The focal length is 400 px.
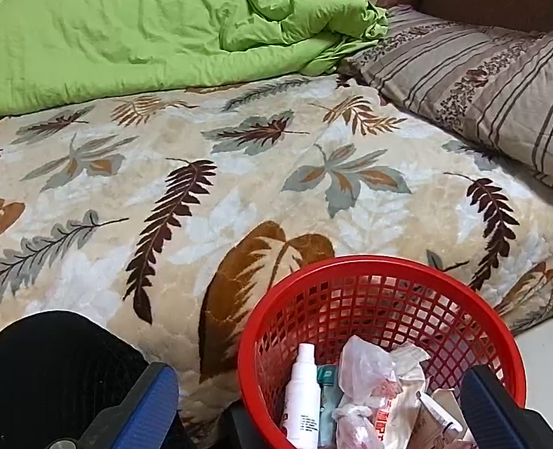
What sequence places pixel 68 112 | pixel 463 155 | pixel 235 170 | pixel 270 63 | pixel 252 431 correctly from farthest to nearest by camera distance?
pixel 270 63 > pixel 68 112 > pixel 463 155 > pixel 235 170 > pixel 252 431

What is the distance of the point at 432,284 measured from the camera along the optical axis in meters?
0.324

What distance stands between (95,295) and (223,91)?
0.521 metres

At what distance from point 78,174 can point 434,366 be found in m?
0.472

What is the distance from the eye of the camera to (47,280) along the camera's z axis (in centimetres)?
32.1

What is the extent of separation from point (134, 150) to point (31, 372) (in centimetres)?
37.4

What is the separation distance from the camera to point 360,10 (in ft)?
2.401

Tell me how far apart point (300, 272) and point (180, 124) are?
359 millimetres

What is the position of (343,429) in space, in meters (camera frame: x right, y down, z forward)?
(0.048, 0.156, 0.274)

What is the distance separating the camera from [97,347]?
22.3 centimetres

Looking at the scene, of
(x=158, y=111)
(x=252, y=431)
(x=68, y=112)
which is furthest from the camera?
(x=68, y=112)

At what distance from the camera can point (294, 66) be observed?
0.801 meters

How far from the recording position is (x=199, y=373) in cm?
33.4

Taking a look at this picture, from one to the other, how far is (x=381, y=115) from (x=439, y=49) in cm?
22.4

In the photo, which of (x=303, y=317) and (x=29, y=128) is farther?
(x=29, y=128)

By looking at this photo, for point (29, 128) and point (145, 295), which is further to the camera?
point (29, 128)

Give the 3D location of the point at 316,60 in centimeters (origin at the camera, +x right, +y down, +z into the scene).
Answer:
(7.8, -35.2, 80.5)

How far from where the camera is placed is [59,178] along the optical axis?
466mm

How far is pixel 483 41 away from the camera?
67.0 cm

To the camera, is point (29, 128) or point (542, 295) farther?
point (29, 128)

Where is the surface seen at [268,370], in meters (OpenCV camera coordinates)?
(-0.008, 0.115, 0.305)

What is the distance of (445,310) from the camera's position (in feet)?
1.055

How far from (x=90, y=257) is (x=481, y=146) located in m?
0.557
